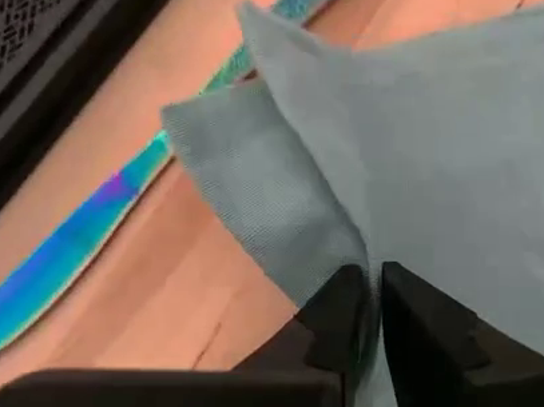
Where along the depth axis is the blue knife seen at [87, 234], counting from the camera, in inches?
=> Approx. 6.6in
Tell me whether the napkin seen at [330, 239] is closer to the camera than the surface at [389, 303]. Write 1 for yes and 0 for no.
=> 0
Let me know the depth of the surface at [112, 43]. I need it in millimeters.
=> Approx. 182mm
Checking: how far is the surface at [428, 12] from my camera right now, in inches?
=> Approx. 6.6in
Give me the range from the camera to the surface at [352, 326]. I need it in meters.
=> Approx. 0.071m
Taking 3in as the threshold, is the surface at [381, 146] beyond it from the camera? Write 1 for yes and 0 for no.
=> 1
